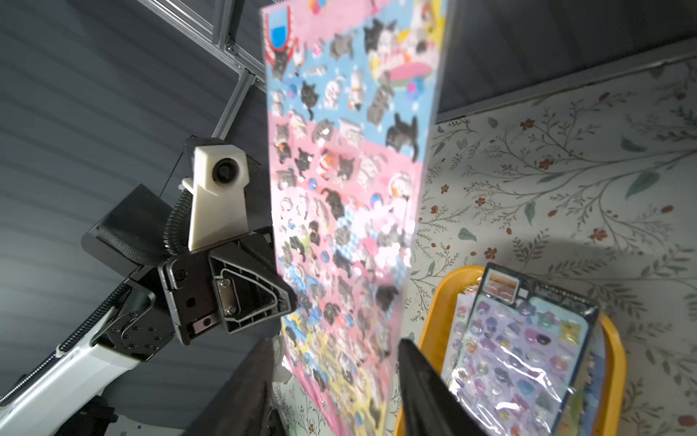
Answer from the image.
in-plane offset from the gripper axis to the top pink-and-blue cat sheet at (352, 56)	right by 0.4 centimetres, then up by 9.5 centimetres
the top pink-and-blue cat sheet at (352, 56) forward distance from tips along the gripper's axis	3.5 centimetres
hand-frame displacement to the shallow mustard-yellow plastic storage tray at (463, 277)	right by 15.4 centimetres, then down by 11.3 centimetres, then forward by 17.6 centimetres
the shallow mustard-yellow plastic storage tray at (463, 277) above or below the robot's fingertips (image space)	above
